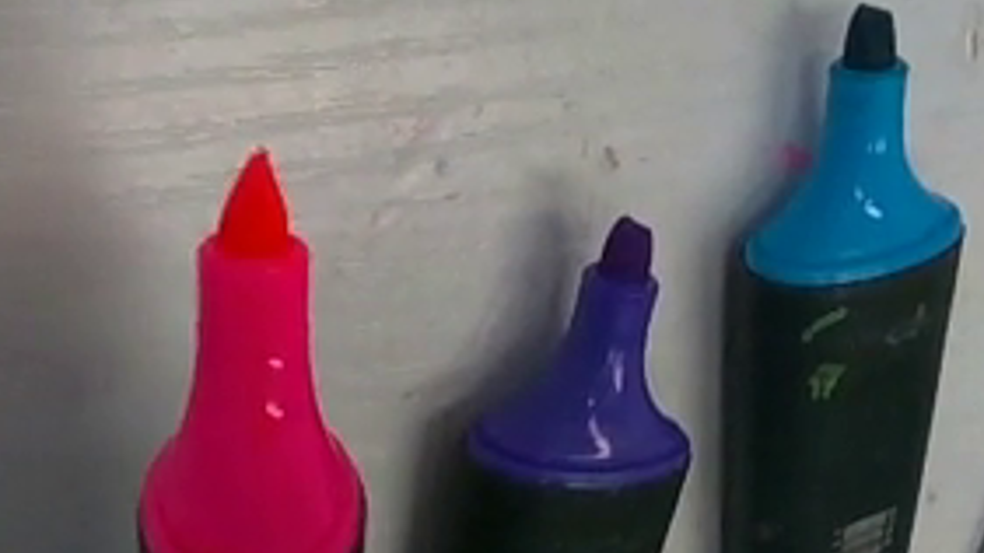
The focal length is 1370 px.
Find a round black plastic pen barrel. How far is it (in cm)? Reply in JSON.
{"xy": [838, 302], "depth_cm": 14.8}
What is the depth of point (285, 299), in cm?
9.1
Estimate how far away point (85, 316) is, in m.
0.129
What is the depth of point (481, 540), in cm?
14.7
